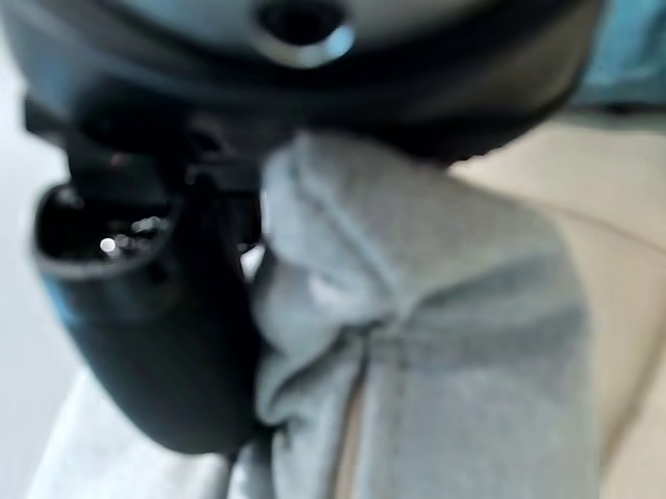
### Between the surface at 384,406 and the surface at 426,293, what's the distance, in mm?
Approx. 27 millimetres

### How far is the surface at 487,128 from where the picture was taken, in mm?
Approx. 62 millimetres

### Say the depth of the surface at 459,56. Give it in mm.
Approx. 50 millimetres

